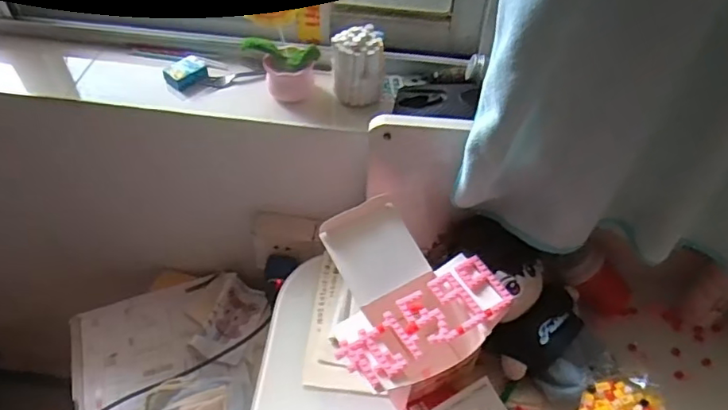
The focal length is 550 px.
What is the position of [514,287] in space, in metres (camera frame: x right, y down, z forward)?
(0.156, 0.085, 0.573)

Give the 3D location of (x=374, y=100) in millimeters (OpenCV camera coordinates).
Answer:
(12, -121, 642)

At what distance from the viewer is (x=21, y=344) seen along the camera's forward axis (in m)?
1.203

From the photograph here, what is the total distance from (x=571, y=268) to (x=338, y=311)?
274mm

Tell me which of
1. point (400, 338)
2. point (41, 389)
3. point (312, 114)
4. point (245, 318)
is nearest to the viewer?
point (400, 338)

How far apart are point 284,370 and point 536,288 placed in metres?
0.284

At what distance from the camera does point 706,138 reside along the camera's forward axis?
518 mm

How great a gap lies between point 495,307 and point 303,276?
24.7 cm

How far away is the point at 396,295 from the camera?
0.557 metres

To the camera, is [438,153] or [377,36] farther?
[438,153]

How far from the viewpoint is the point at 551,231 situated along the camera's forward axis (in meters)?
0.557

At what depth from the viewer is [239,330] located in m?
0.815

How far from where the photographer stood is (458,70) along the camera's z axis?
640mm

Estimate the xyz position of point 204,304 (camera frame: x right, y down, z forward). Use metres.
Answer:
(-0.246, 0.154, 0.852)

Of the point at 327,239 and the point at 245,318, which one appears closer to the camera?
the point at 327,239

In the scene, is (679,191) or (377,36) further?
(377,36)

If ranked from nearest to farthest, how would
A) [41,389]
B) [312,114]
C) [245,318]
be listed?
1. [312,114]
2. [245,318]
3. [41,389]

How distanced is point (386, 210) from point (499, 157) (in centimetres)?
14.0

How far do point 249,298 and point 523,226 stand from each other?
1.493 feet

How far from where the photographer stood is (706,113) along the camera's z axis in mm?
511

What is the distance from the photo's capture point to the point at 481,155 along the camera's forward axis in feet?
1.668

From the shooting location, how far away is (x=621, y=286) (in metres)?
0.640

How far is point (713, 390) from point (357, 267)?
1.771 feet
